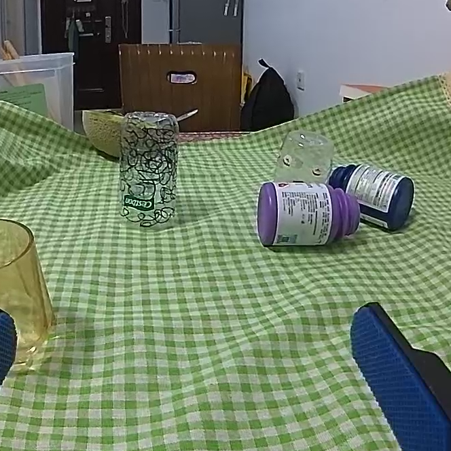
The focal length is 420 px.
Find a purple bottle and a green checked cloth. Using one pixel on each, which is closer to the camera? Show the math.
Purple bottle: at (293, 212), depth ≈ 38.2 cm
Green checked cloth: at (199, 412), depth ≈ 21.5 cm
Compare the depths: 21.5 < 38.2
Closer: green checked cloth
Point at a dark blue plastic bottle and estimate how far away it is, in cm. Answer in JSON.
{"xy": [384, 194], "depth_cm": 42.2}
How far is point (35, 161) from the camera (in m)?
0.59
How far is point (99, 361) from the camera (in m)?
0.27
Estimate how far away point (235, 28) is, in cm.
310.4
